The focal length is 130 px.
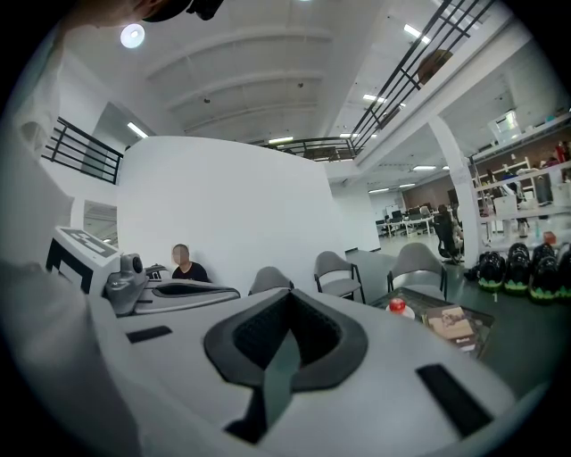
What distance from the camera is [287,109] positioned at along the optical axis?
4.45 meters

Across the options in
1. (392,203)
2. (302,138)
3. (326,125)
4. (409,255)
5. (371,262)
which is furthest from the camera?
(302,138)

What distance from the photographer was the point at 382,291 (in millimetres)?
1815

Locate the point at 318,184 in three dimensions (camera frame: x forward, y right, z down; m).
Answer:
(1.808, 0.454, -0.595)

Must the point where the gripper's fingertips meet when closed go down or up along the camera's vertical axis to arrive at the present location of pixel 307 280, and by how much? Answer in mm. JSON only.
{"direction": "down", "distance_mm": 659}

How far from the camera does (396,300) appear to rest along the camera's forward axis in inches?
19.69

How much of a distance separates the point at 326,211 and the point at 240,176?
4.150 feet

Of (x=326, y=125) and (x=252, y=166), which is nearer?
(x=252, y=166)

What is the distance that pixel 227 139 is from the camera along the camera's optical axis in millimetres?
5514

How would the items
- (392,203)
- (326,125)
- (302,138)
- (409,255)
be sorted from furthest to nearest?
1. (302,138)
2. (392,203)
3. (326,125)
4. (409,255)

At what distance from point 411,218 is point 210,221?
669.9 cm

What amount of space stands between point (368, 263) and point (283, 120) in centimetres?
639.1

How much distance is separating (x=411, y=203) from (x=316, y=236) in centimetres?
601.6

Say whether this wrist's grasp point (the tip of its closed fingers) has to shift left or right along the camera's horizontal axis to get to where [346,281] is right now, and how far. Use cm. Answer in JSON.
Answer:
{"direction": "right", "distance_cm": 73.2}

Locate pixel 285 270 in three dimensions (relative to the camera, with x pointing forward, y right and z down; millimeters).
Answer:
(1685, -19, 567)

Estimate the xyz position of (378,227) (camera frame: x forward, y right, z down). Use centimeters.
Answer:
(539.5, 416.2, 1.4)

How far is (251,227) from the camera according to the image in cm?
169.2

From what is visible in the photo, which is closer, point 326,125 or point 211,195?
point 211,195

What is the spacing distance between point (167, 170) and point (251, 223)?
1686 millimetres

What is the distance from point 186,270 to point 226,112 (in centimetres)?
571.7

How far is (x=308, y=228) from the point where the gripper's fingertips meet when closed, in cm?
166.9

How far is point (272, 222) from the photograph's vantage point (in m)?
1.72

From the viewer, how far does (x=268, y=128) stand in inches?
213.44

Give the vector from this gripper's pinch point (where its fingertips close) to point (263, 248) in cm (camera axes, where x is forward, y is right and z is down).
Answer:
(157.8, -28.4, 22.4)

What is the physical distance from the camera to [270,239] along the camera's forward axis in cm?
170.1

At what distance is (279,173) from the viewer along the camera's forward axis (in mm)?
1772
